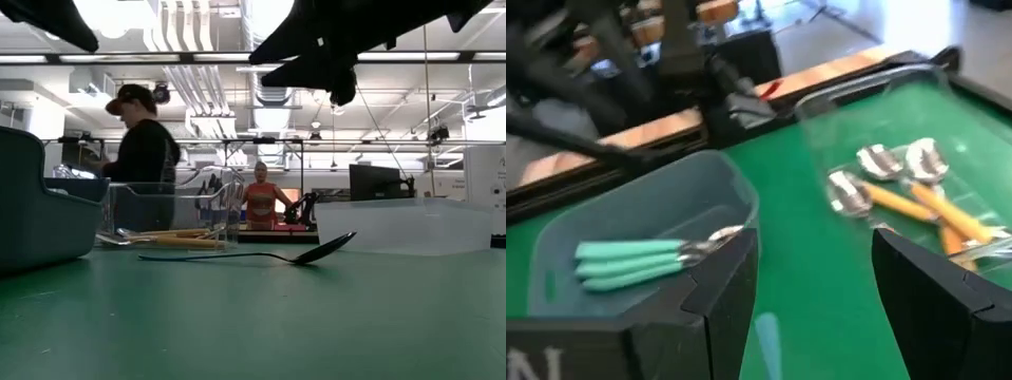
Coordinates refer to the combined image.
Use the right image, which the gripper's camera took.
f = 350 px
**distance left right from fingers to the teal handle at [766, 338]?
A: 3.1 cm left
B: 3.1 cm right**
A

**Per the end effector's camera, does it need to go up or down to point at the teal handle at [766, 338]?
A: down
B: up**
A

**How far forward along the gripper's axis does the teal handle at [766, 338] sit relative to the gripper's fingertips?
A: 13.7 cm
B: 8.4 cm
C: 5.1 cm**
A

